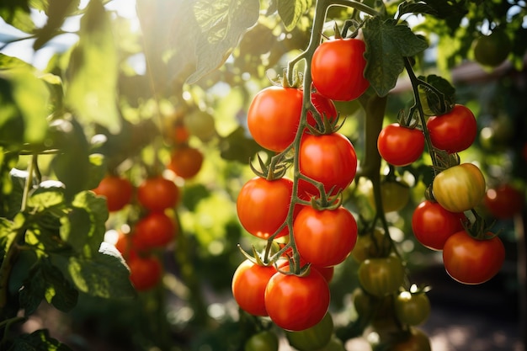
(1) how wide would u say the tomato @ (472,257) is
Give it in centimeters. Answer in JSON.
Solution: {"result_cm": 4.6}
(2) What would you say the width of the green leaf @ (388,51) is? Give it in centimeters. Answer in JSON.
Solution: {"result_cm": 5.2}
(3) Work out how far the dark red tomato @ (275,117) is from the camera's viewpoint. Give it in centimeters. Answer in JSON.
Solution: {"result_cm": 50.8}
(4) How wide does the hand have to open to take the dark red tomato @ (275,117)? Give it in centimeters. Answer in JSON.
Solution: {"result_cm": 4.5}
